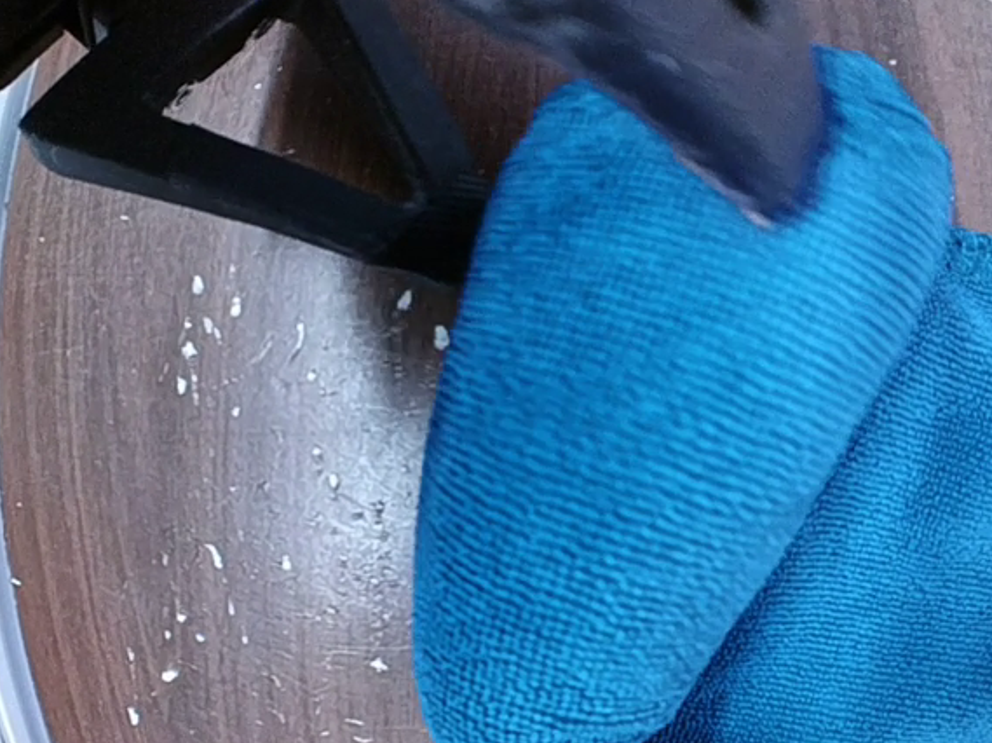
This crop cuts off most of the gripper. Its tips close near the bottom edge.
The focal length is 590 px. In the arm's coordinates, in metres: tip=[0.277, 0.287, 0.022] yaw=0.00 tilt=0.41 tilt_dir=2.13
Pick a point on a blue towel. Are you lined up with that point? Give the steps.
Blue towel: pixel (740, 536)
Going straight down, the gripper lands at: (539, 688)
Offset right in the image ≈ 0.029 m
Offset up in the image ≈ 0.045 m
Image right, in the arm's axes = (cos(yaw), sin(yaw)) = (cos(0.00), sin(0.00)) = (1.000, 0.000)
Image up, in the arm's axes = (-sin(yaw), cos(yaw)) = (0.000, 1.000)
Move = offset right × image right + offset up × image up = 0.029 × (1.000, 0.000) + 0.045 × (0.000, 1.000) = (0.029, 0.045) m
New position = tip + move = (0.277, 0.287) + (0.029, 0.045) = (0.306, 0.332) m
Length of the move = √(0.029² + 0.045²) = 0.054 m
Lined up (within 0.02 m)? 0.054 ≥ 0.02, so no
